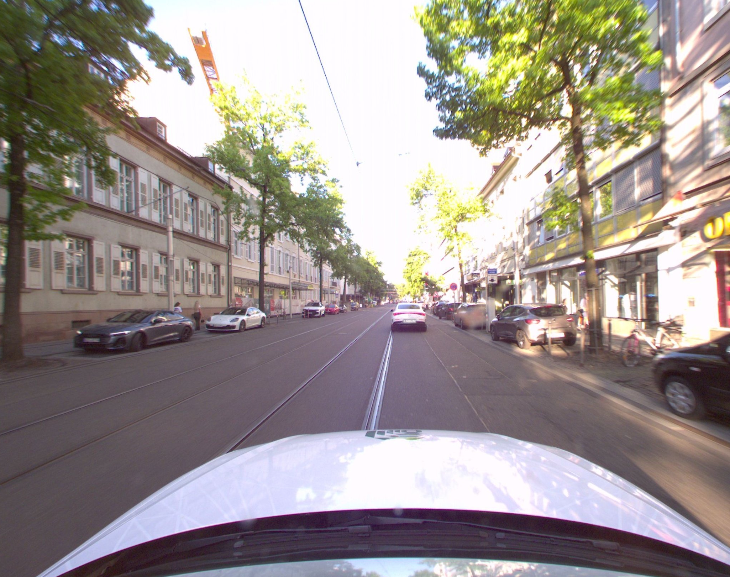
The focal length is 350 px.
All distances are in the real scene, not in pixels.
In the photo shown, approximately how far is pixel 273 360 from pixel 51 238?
24.5 ft

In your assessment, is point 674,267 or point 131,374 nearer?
point 131,374

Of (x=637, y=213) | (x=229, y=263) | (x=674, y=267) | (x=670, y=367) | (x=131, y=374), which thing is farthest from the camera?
(x=229, y=263)

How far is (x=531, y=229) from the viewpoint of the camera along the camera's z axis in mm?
21491

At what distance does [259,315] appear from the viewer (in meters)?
23.0

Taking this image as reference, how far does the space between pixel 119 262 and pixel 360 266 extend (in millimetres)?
43589

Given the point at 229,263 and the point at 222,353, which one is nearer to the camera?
the point at 222,353

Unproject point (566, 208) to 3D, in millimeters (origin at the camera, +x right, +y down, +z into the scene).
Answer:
(5039, -1975, 8310)

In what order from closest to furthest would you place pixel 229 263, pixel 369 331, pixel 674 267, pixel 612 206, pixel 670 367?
pixel 670 367 → pixel 674 267 → pixel 612 206 → pixel 369 331 → pixel 229 263

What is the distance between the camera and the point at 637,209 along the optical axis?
38.7 feet

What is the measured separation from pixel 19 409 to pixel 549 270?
2138 centimetres

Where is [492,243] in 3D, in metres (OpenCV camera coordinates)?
(11.87, -4.09, 31.18)

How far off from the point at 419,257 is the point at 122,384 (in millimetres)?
74253

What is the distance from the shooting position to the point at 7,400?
6469 mm

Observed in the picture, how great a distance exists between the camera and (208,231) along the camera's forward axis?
2721cm

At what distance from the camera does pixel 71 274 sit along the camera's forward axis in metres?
16.5

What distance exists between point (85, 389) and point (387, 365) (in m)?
5.98

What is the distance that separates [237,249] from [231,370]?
25831mm

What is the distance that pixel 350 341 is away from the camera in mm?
13457

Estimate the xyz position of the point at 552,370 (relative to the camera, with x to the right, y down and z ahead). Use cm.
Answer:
(417, 179, 732)

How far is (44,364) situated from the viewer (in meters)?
10.0

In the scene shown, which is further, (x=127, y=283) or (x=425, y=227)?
(x=425, y=227)

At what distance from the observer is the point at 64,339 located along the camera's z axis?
1563cm
